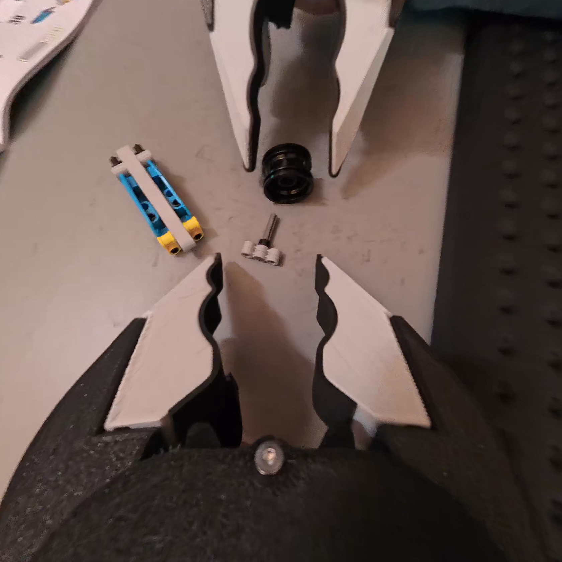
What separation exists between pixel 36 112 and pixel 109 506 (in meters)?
0.256

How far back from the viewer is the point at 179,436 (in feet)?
0.211

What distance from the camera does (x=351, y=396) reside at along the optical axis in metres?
0.067

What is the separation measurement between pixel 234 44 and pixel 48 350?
18.4 cm

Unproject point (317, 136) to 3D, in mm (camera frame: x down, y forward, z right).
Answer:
(-103, 194, 25)

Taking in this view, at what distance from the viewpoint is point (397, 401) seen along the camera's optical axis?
0.218ft

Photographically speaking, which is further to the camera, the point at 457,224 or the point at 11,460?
the point at 457,224

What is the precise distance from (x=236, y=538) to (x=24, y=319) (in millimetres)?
172

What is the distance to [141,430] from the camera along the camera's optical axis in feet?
0.192

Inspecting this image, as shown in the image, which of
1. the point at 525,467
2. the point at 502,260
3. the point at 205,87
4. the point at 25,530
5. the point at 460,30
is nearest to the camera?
the point at 25,530

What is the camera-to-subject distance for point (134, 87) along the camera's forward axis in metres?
0.198

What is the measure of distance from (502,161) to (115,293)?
24.7 cm

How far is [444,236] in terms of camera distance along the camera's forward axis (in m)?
0.172

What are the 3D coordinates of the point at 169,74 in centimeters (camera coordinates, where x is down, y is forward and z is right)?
(-15.5, 20.3, -8.5)

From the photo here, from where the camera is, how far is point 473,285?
15.0 cm

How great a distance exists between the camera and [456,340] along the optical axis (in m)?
0.144

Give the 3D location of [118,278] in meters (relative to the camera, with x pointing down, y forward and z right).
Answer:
(-0.001, 0.155, -0.096)

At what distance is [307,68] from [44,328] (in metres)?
0.253

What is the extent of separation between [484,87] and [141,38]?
25.9 cm

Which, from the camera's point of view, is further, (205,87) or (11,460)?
(205,87)

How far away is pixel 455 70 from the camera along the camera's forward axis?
22.0cm

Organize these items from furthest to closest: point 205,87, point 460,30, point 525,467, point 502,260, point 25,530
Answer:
point 460,30, point 205,87, point 502,260, point 525,467, point 25,530

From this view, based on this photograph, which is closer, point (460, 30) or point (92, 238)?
point (92, 238)
